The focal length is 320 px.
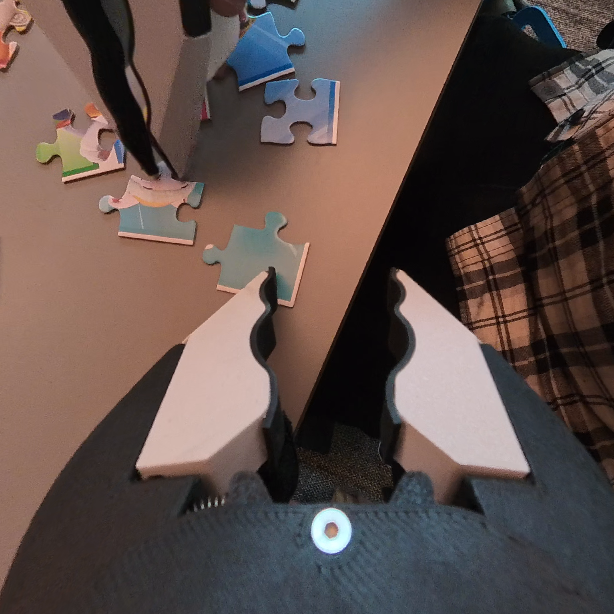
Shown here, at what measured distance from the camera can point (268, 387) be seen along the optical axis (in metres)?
0.079

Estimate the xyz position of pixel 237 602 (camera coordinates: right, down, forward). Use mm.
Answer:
(-9, 39, 43)

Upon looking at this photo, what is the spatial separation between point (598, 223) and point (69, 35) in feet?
0.890

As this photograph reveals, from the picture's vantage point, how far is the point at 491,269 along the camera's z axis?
0.849 ft

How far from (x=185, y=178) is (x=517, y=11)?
2.833ft

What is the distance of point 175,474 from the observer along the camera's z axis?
6.4 cm

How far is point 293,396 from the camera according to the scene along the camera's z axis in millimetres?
151

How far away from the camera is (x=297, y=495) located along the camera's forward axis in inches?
31.72

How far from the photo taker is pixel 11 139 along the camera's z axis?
185 mm

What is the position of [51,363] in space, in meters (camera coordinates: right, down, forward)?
(-0.121, 0.027, 0.166)

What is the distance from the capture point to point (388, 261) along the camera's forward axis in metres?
0.294

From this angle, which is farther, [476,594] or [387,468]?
[387,468]

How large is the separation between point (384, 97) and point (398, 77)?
1.4 centimetres

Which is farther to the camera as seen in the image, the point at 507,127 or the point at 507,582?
the point at 507,127

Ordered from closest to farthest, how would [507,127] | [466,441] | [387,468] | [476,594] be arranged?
[476,594] → [466,441] → [507,127] → [387,468]

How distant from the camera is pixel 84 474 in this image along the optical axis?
0.210 feet

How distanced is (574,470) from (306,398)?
107mm

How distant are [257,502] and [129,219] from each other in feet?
0.523

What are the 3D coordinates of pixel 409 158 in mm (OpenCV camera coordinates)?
(53, -75, 159)

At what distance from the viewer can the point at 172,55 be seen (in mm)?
118

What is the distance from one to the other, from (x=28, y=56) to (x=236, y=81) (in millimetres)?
117

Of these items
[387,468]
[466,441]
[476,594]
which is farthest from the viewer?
[387,468]
